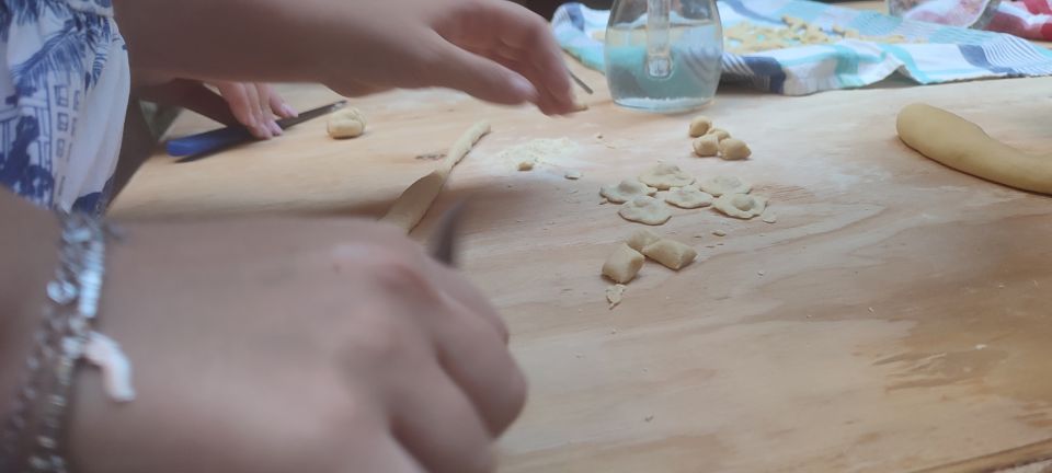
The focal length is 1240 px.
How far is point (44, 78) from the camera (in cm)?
88.9
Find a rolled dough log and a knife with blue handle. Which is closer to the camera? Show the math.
Rolled dough log: pixel (432, 182), depth ≈ 111.7 cm
Knife with blue handle: pixel (238, 134), depth ≈ 129.0 cm
Depths: 111.7 < 129.0
Closer: rolled dough log
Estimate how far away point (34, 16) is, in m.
0.909
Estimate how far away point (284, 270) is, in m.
0.667
